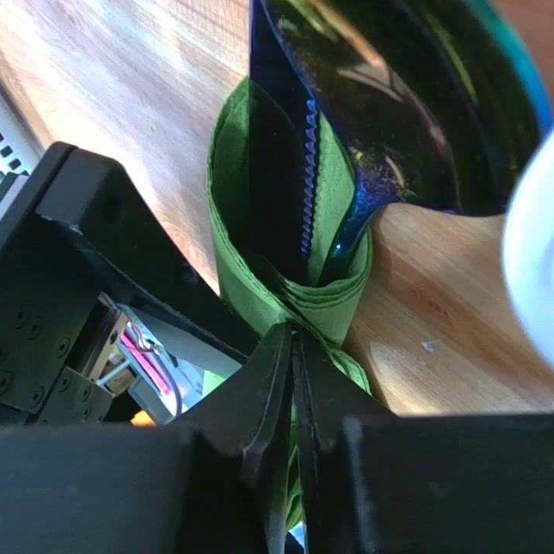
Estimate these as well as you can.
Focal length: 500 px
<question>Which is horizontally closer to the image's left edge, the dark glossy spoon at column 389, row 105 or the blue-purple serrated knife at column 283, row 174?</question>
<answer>the blue-purple serrated knife</answer>
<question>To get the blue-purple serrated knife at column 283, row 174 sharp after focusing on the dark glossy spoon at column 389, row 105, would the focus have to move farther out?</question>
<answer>yes</answer>
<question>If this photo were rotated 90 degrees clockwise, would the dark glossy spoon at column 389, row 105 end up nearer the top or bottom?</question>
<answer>bottom</answer>
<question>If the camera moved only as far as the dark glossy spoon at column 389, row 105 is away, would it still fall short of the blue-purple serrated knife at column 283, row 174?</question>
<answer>yes</answer>
